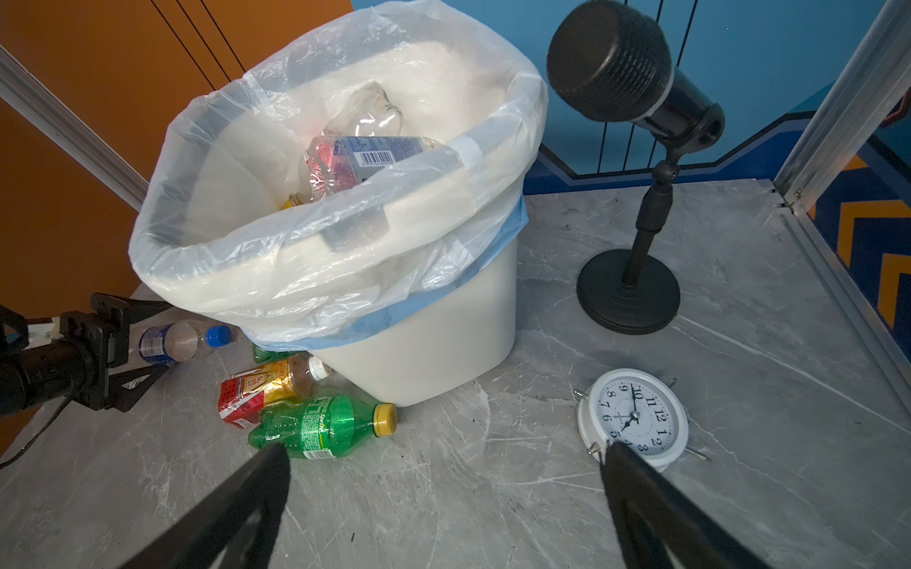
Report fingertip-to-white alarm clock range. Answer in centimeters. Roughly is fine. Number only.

28

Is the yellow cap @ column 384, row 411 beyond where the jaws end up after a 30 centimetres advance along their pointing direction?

No.

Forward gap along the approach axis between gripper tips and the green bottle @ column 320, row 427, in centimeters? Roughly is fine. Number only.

17

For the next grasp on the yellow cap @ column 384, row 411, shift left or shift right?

left

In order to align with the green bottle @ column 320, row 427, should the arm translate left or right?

left

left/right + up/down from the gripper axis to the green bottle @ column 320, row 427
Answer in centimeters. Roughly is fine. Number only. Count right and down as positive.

[-13, 20]

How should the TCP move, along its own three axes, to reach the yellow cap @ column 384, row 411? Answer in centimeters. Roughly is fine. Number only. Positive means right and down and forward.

[-6, 19, 19]

